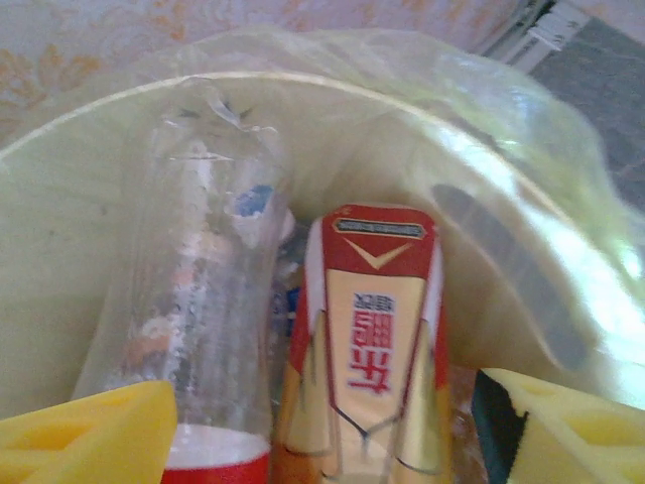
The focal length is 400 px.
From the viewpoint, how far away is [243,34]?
140 mm

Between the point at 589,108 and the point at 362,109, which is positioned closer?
the point at 362,109

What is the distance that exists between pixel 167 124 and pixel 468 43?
1.548 feet

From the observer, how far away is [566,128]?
11.6 centimetres

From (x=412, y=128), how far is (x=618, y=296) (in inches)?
3.19

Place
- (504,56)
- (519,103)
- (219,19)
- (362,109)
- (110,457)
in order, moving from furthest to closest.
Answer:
(504,56), (219,19), (362,109), (519,103), (110,457)

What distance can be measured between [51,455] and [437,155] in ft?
0.44

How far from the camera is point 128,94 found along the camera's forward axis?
142mm

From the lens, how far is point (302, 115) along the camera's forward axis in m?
0.15

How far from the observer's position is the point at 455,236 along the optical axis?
0.17 metres

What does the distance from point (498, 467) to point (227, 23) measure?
224mm

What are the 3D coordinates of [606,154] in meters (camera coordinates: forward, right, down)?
(0.443, 0.326, -0.099)

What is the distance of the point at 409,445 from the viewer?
0.13m

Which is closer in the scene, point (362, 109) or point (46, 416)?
point (46, 416)

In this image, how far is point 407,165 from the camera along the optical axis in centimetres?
15.8

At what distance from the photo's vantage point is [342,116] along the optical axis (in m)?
0.15

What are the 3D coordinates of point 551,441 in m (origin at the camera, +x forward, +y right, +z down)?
(0.062, 0.037, 0.031)
